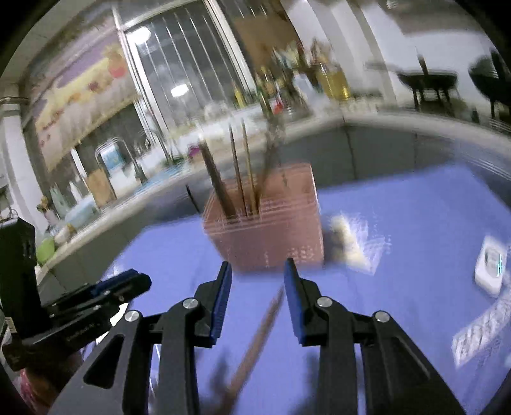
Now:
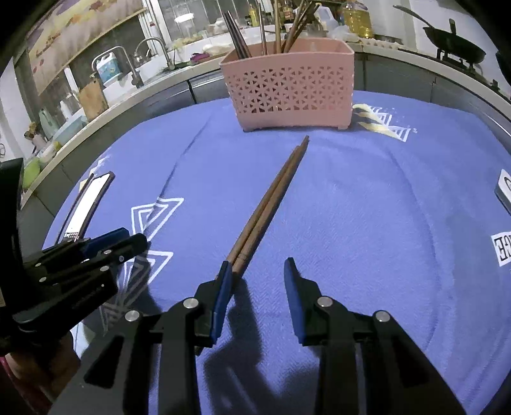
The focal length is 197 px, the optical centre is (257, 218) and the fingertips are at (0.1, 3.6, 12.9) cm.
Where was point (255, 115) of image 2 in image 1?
[239, 262]
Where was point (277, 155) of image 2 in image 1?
[258, 305]
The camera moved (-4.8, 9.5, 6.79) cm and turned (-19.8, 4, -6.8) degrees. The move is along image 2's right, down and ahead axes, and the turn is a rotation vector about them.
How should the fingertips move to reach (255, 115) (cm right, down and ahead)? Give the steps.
Same point in image 1: (239, 262)
Lens distortion: too large to triangulate
Depth: about 23.1 cm
Right of the camera: about -0.2 cm
Down from the camera: about -13.4 cm
From the fingertips = (right, down, depth) - fingertips = (-0.2, -13.4, 23.1) - (0.1, 3.6, 12.9) = (-0.3, -17.0, 10.2) cm
Would closing now pinch that exact spot? no
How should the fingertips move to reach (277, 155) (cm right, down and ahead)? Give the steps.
Same point in image 1: (258, 305)
Lens distortion: too large to triangulate
Depth: about 20.6 cm
Right of the camera: about 2.1 cm
Down from the camera: about -6.9 cm
From the fingertips = (right, down, depth) - fingertips = (2.1, -6.9, 20.6) - (0.1, 3.6, 12.9) = (2.0, -10.5, 7.7) cm
Would closing now pinch that exact spot? no
